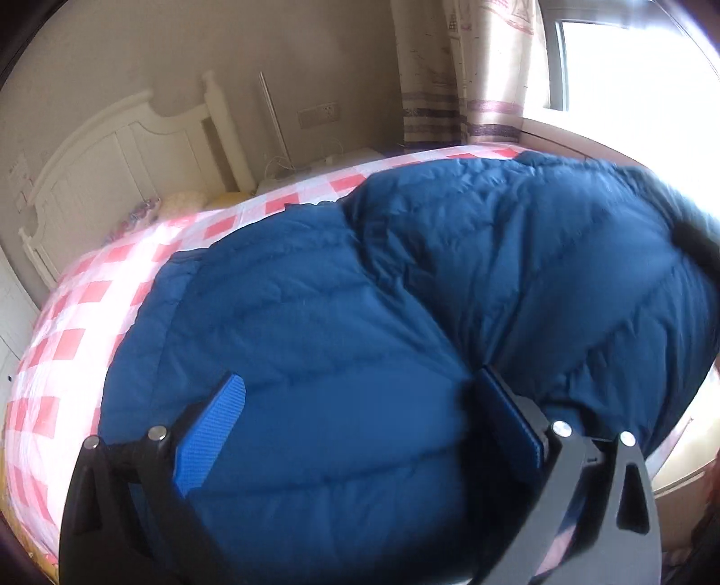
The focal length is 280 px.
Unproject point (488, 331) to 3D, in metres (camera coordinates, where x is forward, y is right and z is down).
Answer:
(0.130, 0.065, 0.018)

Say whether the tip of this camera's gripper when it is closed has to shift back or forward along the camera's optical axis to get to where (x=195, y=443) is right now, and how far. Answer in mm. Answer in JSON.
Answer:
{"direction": "back", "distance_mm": 65}

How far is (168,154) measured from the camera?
84.3 cm

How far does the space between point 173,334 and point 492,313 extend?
210 mm

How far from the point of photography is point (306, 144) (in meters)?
1.041

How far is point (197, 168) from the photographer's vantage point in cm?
93.3

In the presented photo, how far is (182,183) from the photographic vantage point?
945 millimetres

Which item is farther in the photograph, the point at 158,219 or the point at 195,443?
the point at 158,219

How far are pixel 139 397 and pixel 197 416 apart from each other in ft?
0.378

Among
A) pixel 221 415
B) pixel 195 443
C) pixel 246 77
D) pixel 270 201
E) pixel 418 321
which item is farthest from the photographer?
pixel 246 77

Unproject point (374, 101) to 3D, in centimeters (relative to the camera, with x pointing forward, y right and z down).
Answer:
(98.7, 6.4, -84.4)

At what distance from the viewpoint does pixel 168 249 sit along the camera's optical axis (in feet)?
1.351

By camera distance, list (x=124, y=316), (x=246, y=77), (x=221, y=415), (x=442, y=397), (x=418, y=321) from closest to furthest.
1. (x=221, y=415)
2. (x=442, y=397)
3. (x=418, y=321)
4. (x=124, y=316)
5. (x=246, y=77)

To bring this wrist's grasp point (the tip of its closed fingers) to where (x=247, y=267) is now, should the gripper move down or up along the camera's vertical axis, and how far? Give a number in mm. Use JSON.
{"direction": "up", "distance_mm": 57}

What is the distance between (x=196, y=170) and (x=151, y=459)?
4.029ft

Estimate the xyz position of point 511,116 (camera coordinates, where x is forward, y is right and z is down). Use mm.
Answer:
(473, 354, -418)

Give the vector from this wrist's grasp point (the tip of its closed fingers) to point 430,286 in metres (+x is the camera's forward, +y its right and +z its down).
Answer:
(0.024, 0.041, -0.040)

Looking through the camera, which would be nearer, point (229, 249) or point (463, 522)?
point (463, 522)

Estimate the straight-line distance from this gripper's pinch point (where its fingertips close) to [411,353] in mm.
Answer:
29

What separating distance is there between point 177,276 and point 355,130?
110.0 centimetres

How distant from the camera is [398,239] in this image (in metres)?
0.178

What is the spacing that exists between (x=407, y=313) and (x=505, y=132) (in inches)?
24.45

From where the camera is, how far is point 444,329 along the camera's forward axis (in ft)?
0.472

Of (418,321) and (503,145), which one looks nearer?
(418,321)

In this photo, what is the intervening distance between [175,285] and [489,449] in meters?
0.261

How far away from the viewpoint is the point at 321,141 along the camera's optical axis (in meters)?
1.053

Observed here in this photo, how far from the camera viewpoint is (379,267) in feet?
0.575
